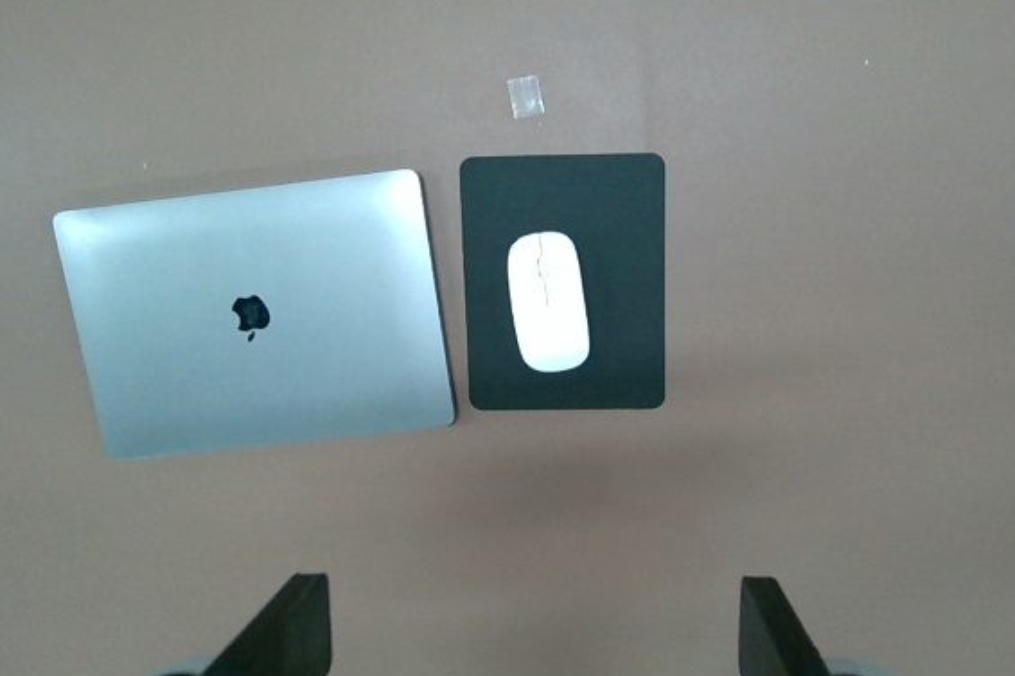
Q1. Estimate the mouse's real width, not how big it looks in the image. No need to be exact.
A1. About 6 cm across.

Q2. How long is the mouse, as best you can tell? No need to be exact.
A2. close to 11 cm

